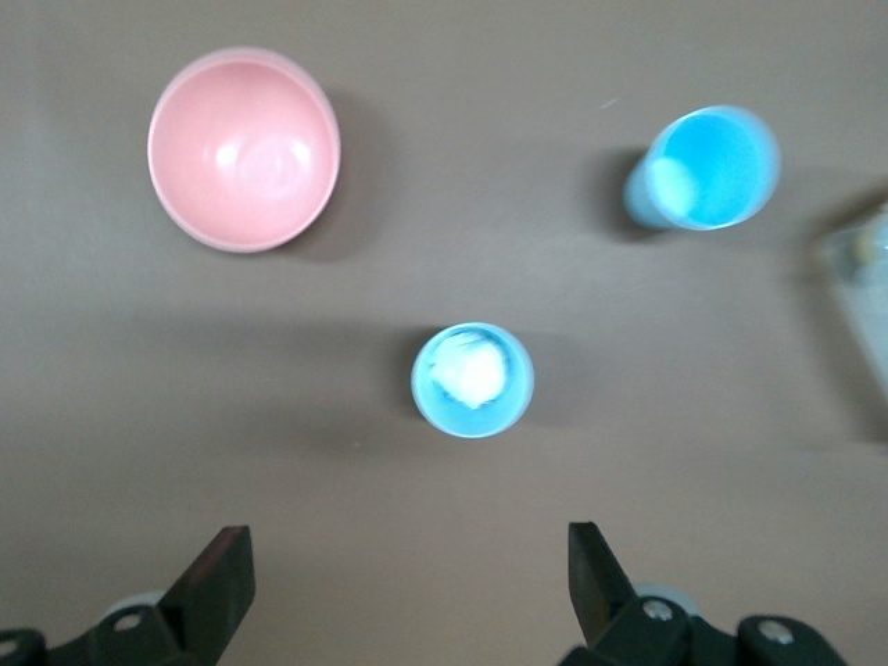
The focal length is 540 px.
What translation, sideways and vertical only, points the jaws at the blue cup @ <473, 371> (millimeters)?
To face the blue cup @ <473, 371> head-on, the hand should translate 33 millimeters right and 4 millimeters up.
Robot, how far are your fingertips from the pink bowl @ <244, 132> (millimeters)?
The separation between the fingertips and the pink bowl @ <244, 132> measures 351 millimeters.
What's the approach-axis offset to the blue cup @ <473, 371> from the fingertips (millimeters)?
The remaining forward travel before the fingers are even with the blue cup @ <473, 371> is 245 millimeters.
